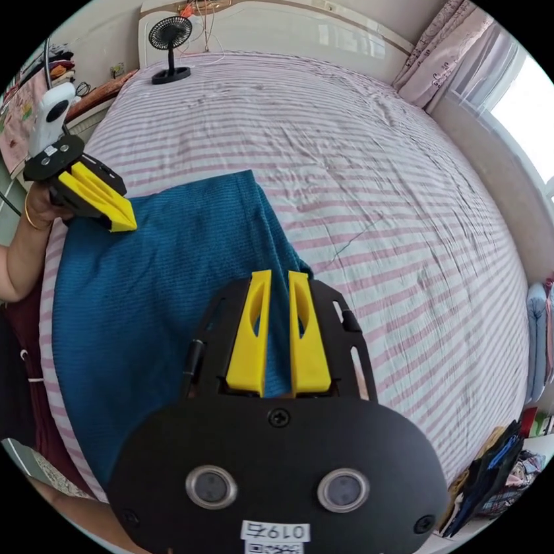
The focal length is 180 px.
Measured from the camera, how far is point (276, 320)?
0.21 metres

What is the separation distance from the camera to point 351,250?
28.2 centimetres

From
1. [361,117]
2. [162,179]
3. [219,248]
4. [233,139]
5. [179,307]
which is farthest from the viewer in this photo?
[361,117]

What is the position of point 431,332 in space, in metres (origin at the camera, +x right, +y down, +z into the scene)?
(0.284, 0.103, 0.259)

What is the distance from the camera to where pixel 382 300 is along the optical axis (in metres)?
0.26

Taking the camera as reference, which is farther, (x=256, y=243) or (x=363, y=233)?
(x=363, y=233)

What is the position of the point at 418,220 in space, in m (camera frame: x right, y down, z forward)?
(0.336, -0.134, 0.351)

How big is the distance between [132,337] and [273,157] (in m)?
0.40

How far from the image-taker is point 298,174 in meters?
0.34

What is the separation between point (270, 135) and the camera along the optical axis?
36.6 centimetres

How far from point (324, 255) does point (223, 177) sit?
8.22 inches

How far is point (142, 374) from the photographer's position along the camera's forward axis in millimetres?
166

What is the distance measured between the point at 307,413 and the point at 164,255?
0.25m

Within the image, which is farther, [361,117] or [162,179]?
[361,117]

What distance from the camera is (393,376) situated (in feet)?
0.74

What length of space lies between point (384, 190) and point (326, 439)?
47.5 cm

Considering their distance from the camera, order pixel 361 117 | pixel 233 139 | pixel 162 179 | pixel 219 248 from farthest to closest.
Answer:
pixel 361 117
pixel 233 139
pixel 162 179
pixel 219 248

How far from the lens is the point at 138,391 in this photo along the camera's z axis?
0.16 m

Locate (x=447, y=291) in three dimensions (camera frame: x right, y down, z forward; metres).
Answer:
(0.368, 0.031, 0.296)

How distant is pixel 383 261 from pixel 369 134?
49.4cm

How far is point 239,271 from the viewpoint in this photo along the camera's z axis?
228 millimetres

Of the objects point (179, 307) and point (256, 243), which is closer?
point (179, 307)
